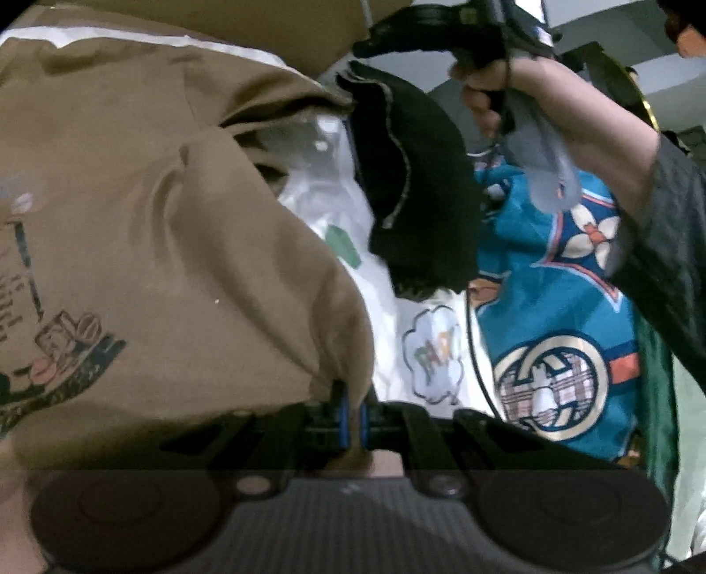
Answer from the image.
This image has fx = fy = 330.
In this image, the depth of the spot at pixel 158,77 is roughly 8 inches.
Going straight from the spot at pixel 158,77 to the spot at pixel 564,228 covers 22 inches.
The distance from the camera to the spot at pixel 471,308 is 22 inches.
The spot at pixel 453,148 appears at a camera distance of 17 inches.
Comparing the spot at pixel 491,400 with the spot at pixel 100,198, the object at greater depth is the spot at pixel 491,400.
